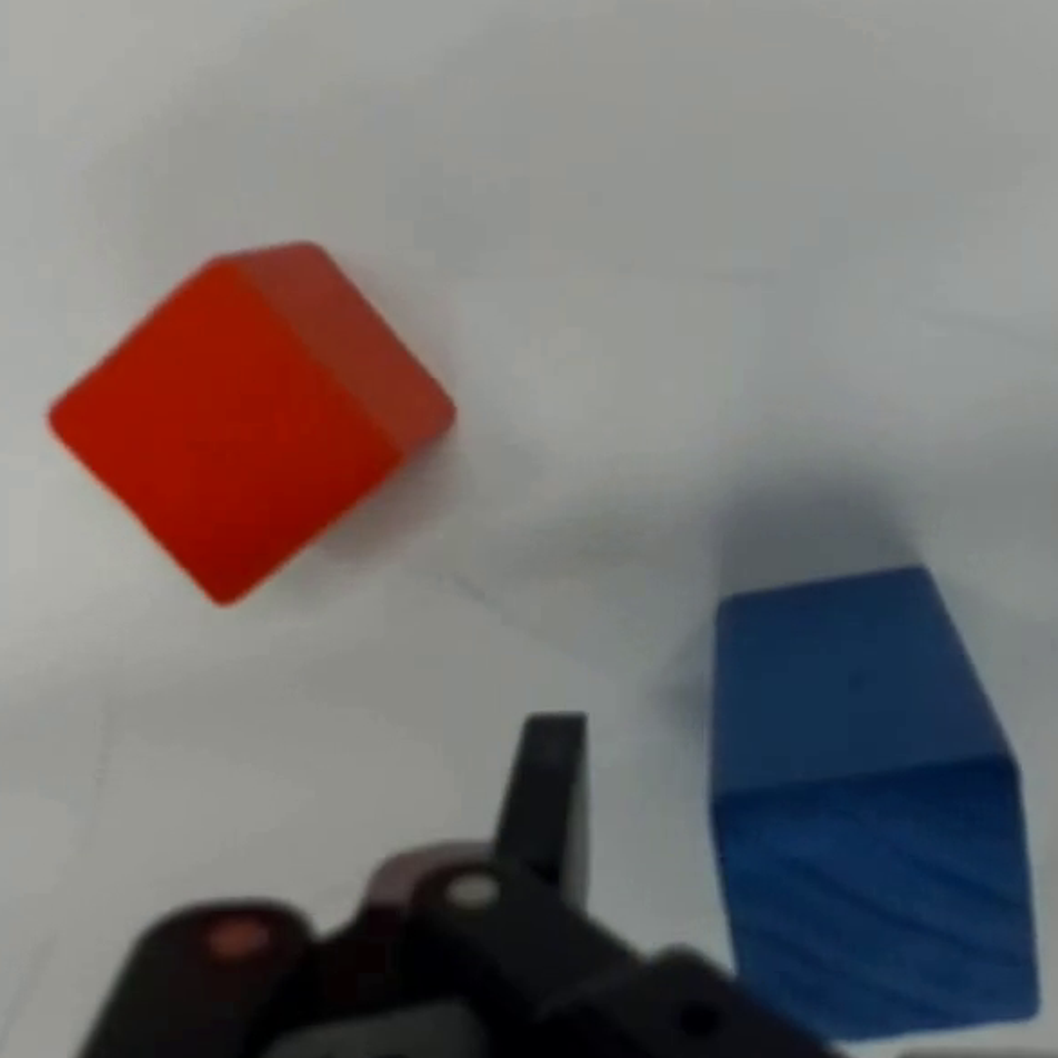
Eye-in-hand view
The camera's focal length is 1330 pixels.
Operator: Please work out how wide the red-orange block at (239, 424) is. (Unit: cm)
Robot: 3.9
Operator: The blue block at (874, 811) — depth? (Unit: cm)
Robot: 12.3
